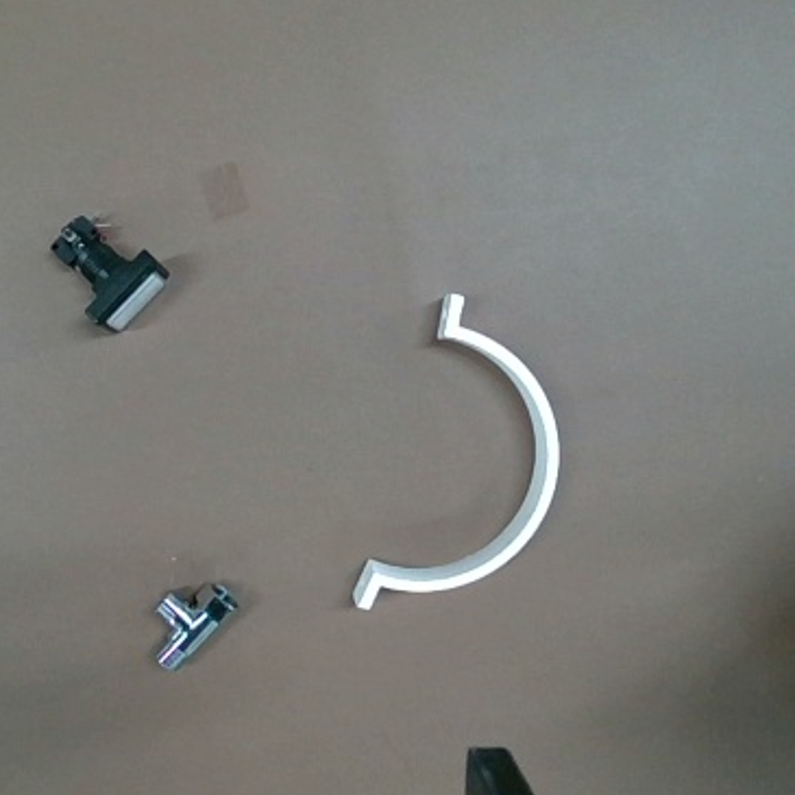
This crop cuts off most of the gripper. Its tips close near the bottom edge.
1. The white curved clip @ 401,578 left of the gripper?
No
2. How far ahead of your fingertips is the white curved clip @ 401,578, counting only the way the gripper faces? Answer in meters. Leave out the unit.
0.343
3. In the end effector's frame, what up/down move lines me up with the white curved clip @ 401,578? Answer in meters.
down by 0.044
